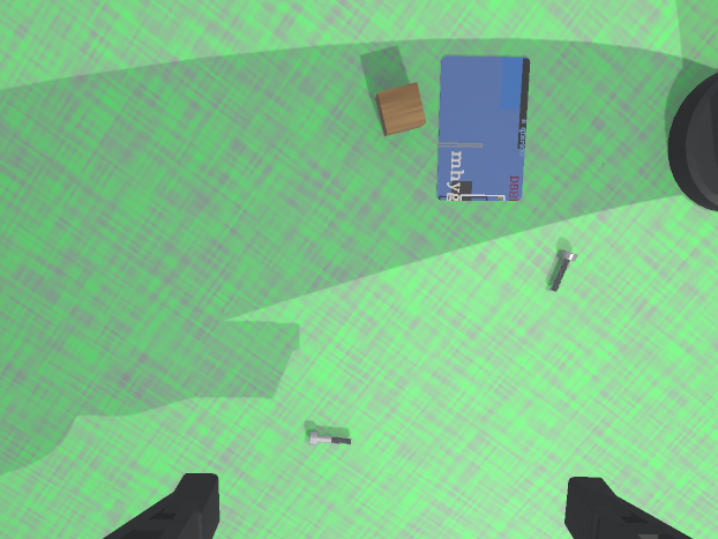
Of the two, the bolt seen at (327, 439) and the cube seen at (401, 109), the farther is the bolt.
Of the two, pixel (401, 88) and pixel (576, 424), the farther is pixel (576, 424).
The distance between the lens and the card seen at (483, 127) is 12 inches.
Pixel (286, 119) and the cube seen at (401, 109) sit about 3 inches from each other.
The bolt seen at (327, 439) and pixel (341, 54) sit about 10 inches from each other.
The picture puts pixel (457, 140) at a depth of 12 inches.
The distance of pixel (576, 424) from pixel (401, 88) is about 10 inches.
